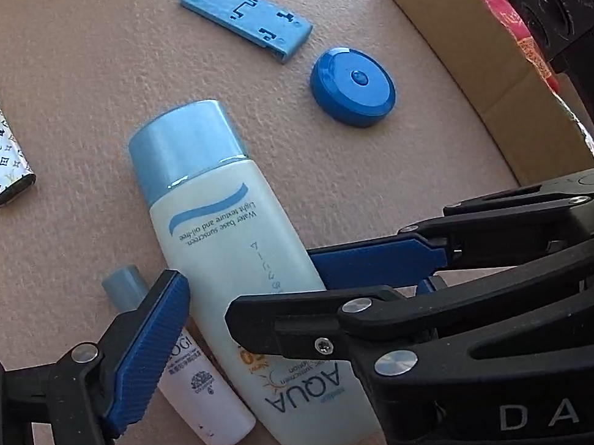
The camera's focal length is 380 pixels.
How much distance separates the camera from the grey cap at column 125, row 287? A rough figure will do.

5 in

The blue round disc at column 353, row 88 — how wide is it in reality? A rough figure will do.

2 in

Of the patterned lighter at column 2, row 169 and the blue round disc at column 353, row 88, which one is farther from the camera?

the blue round disc

